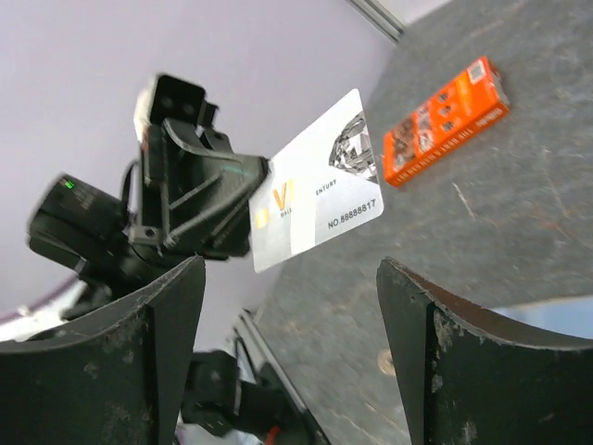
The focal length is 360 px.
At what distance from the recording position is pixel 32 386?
0.052m

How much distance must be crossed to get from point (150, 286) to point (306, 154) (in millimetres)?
87

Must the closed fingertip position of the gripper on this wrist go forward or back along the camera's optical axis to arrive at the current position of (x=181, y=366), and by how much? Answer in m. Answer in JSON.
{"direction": "back", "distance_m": 0.031}

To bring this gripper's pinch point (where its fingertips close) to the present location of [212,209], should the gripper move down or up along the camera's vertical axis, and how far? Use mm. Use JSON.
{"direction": "up", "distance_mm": 25}

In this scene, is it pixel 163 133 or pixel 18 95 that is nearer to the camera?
pixel 163 133

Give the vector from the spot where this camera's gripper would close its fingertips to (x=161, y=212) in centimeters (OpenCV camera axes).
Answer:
(-8.9, -2.5, 9.8)

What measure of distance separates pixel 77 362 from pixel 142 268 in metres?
0.251

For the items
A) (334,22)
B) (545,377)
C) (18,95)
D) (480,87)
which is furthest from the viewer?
(334,22)

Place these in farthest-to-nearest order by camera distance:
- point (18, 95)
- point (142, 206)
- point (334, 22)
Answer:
point (334, 22) → point (18, 95) → point (142, 206)

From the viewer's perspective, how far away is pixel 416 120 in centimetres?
51.7

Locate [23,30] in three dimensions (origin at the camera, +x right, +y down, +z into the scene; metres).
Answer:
(-0.450, -0.321, 0.598)

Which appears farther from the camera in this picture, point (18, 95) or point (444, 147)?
point (18, 95)

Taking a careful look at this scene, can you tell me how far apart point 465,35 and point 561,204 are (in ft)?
1.222

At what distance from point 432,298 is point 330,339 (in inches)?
16.63

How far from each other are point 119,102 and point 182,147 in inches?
20.06

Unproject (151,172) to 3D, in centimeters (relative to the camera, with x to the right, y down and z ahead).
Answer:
(-9.5, -3.4, 24.1)

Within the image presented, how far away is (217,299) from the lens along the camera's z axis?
78.1cm

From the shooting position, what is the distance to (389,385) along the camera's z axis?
1.231 feet

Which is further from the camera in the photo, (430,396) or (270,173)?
(270,173)

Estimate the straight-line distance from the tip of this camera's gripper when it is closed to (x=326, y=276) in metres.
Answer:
0.437

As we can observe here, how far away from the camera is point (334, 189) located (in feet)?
0.475

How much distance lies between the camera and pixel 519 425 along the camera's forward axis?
6.2 centimetres

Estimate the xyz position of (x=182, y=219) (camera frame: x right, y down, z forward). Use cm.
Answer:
(-7.1, -0.3, 22.8)

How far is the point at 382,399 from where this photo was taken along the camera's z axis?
37.5cm

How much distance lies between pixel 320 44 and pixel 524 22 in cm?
42.6

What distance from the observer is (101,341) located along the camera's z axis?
71 millimetres

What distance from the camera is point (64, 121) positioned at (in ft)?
2.091
